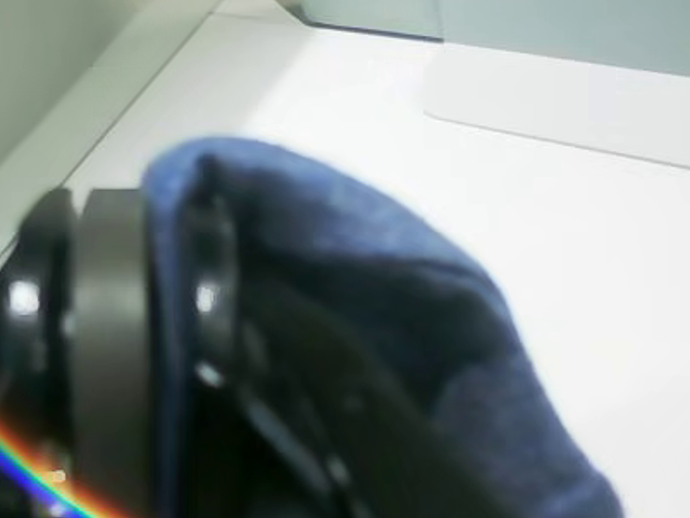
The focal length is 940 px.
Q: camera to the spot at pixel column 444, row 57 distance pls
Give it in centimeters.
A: Somewhere near 55.9 centimeters.
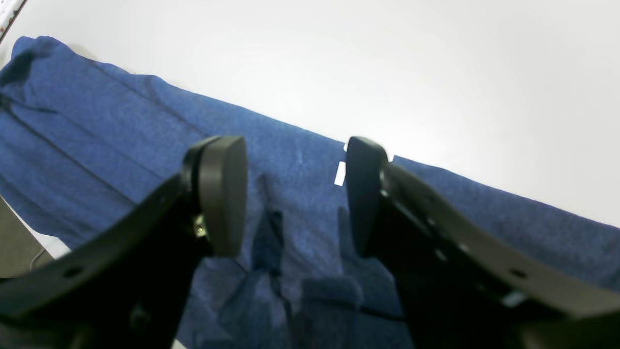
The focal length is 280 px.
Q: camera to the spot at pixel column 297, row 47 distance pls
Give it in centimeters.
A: Somewhere near 25.6 centimeters.
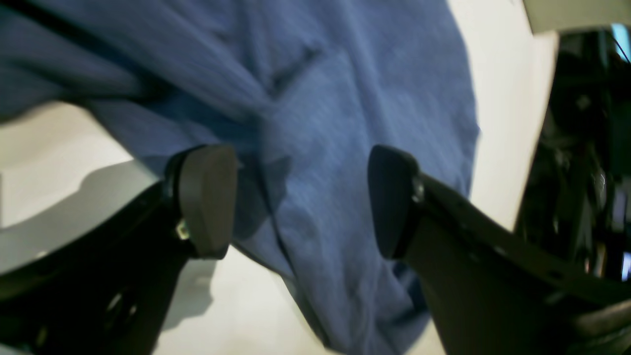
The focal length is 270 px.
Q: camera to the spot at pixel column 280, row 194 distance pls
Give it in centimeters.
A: Somewhere near 17.8 centimeters.
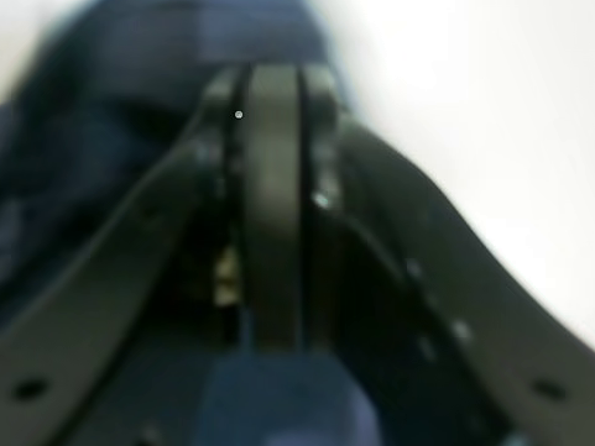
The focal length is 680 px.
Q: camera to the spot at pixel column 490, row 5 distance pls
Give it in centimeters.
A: Somewhere near 20.0 centimeters.
